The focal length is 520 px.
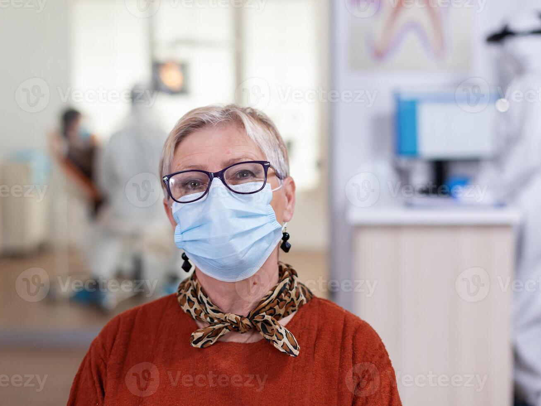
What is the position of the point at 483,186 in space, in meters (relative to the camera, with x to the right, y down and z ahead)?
(1.06, -0.08, 2.58)

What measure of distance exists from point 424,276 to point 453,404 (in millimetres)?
517

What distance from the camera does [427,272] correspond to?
6.84 feet

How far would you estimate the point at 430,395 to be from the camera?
2073mm

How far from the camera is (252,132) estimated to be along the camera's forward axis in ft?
3.32

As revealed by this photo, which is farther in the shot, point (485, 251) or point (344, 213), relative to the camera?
point (344, 213)

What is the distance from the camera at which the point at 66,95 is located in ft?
9.60

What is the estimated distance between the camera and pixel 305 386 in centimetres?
95

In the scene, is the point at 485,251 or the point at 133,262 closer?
the point at 485,251

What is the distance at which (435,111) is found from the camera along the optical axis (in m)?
2.40

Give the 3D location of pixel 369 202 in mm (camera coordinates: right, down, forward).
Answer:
(510, -1, 2697)

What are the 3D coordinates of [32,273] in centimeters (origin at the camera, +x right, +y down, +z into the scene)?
(-137, 40, 303)

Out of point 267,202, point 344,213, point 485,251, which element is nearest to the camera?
point 267,202

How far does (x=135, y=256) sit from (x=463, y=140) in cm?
192

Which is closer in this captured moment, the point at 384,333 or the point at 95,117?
the point at 384,333

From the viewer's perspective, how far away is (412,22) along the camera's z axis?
2613mm

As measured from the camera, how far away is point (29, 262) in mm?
3048

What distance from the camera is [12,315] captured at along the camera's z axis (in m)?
3.09

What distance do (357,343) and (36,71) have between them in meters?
2.63

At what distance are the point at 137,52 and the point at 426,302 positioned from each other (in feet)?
6.66

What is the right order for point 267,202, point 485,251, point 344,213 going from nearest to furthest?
point 267,202 < point 485,251 < point 344,213

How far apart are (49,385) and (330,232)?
1586 millimetres

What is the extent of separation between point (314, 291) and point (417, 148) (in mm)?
1022
